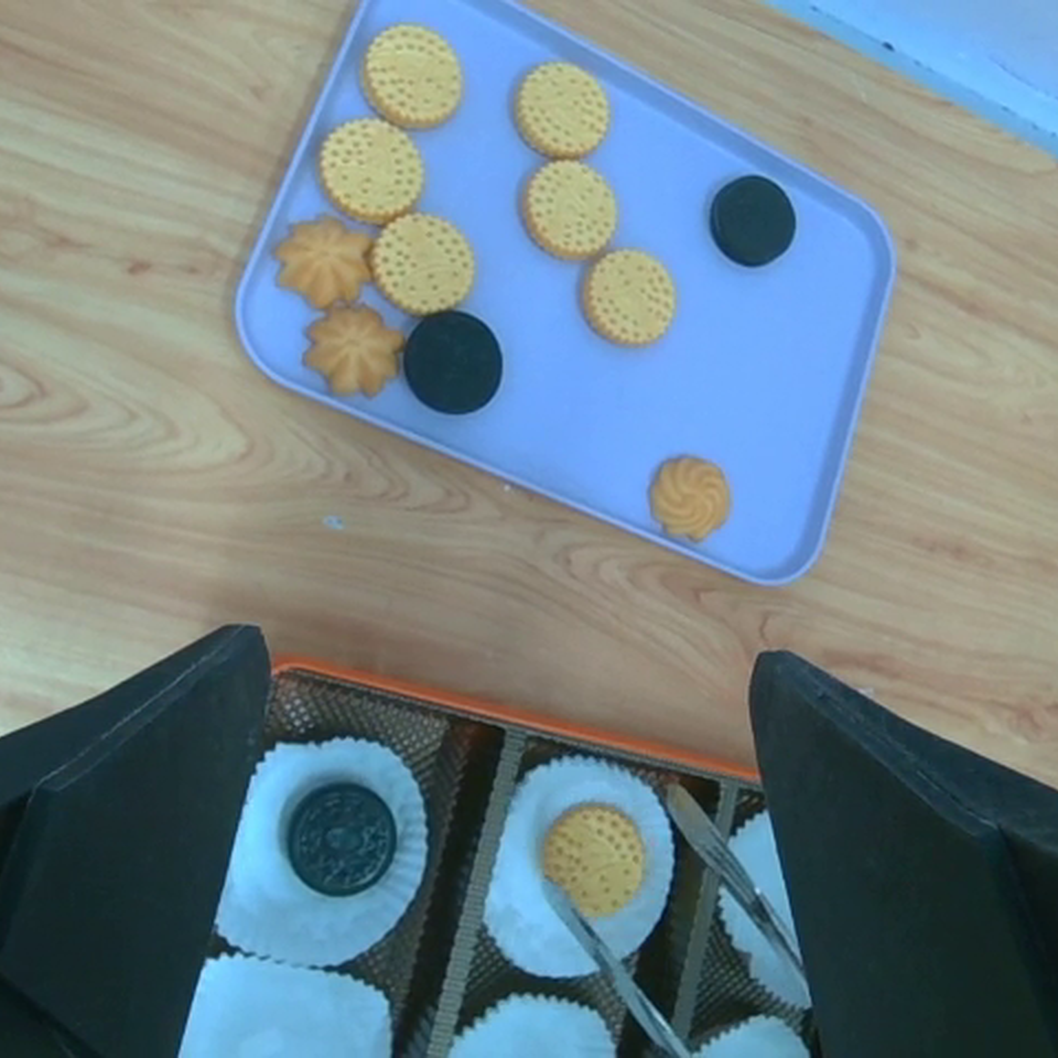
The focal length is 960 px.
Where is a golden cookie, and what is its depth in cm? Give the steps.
Position in the image: (371, 170)
Edge pixels: (346, 122), (394, 217)
Size in pixels = √((394 - 346)² + (217 - 122)²) = 106 px
Actual size ≈ 4.8 cm
Depth = focal length × actual size / size in pixels = 960 × 4.8 / 106 = 43.5 cm
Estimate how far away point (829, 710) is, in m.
0.113
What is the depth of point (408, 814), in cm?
40.7
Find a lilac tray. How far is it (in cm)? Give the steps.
Position in the image: (735, 395)
Edge pixels: (296, 152), (862, 389)
Size in pixels = √((862 - 296)² + (389 - 152)²) = 614 px
Actual size ≈ 31.0 cm
Depth = focal length × actual size / size in pixels = 960 × 31.0 / 614 = 48.5 cm
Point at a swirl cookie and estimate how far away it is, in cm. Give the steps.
Position in the image: (688, 497)
Edge pixels: (691, 457), (691, 538)
Size in pixels = 538 - 457 = 81 px
Actual size ≈ 4.0 cm
Depth = focal length × actual size / size in pixels = 960 × 4.0 / 81 = 47.4 cm
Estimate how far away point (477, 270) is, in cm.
45.0
